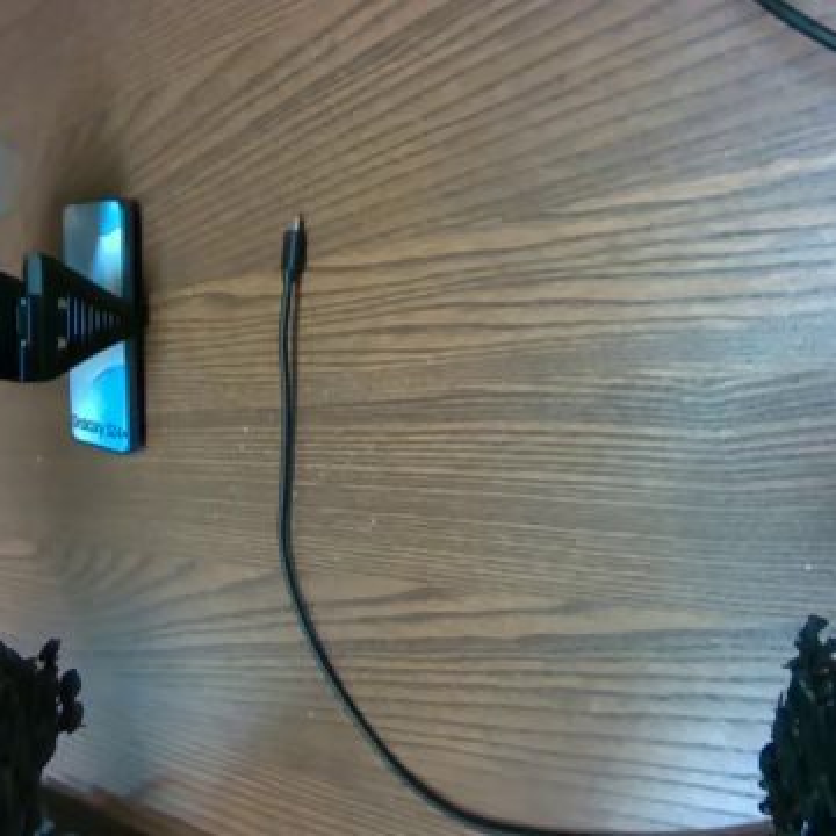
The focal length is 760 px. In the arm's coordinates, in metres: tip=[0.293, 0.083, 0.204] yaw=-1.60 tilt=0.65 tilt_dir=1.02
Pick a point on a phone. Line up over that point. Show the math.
Phone: at (98, 224)
Where the gripper would land: (752, 449)
Offset right in the picture ~ -0.380 m
Offset up in the picture ~ 0.105 m
Picture right, in the arm's axes = (cos(yaw), sin(yaw)) = (cos(-1.60), sin(-1.60)) = (-0.029, -1.000)
Picture up, in the arm's axes = (-sin(yaw), cos(yaw)) = (1.000, -0.029)
Move = offset right * picture right + offset up * picture up = -0.380 * (-0.029, -1.000) + 0.105 * (1.000, -0.029) = (0.116, 0.377) m
Goal = tip + move = (0.293, 0.083) + (0.116, 0.377) = (0.409, 0.460) m
Length of the move = sqrt(0.116**2 + 0.377**2) = 0.394 m
Lined up already (within 0.02 m)? 0.394 >= 0.02, so no
